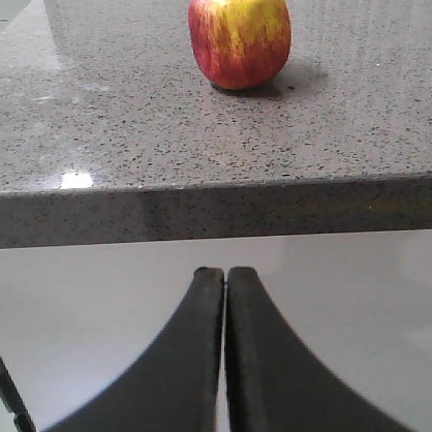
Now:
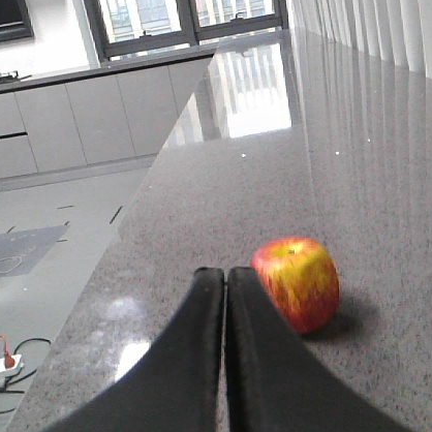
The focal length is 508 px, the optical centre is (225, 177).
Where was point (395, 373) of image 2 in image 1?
[340, 125]
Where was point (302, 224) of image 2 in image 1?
hidden
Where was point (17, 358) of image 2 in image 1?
out of view
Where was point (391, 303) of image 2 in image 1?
[344, 69]
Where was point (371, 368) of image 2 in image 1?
[314, 120]
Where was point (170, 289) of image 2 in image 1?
[96, 47]
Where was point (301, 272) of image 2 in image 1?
[249, 10]
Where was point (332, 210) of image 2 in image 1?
out of view
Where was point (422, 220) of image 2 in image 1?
[388, 5]
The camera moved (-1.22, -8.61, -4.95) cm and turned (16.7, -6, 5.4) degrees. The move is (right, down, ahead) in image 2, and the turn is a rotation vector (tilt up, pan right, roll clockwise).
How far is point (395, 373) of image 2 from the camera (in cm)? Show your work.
Match in image 1: (340, 125)
Lens distortion: small
Without the rotation = (340, 125) rotated by (-16.7, 6, -5.4) degrees = (401, 261)
Parallax in y = 261 - 373 = -112 px
Pixels from centre = 261 - 177 = 84 px
Depth = (focal length · move down - pixels from centre · move ahead) / parallax = (508 · (-8.61) - 84 · (-4.95)) / (-112) = (-4373.88 - (-415.8)) / (-112) = -3958.08 / (-112) = 35.3 cm
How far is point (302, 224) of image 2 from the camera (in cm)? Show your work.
Match in image 1: hidden, so can't triangulate
Estimated depth ≈ 61.7 cm
